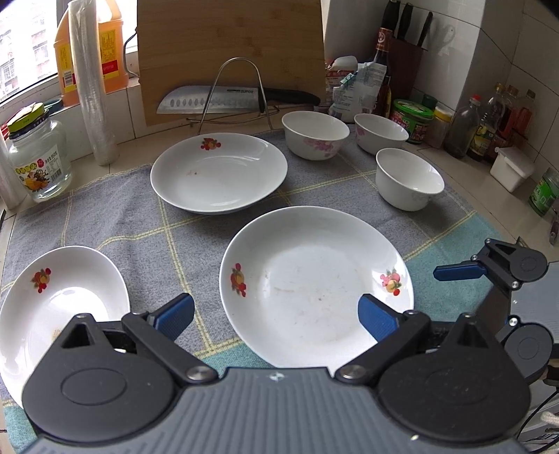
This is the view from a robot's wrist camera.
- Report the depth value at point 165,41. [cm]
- Point 165,41 sits about 29.5 cm away.
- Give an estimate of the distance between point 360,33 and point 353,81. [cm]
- Approximately 17.8 cm.
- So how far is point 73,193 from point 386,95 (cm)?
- I'd say 65.7 cm.
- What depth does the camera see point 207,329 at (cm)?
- About 21.4 cm.
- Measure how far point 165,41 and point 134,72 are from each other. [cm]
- The distance is about 17.4 cm.
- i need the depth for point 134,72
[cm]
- Somewhere near 40.8 cm.
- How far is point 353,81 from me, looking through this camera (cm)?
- The camera is 47.4 cm from point 353,81.
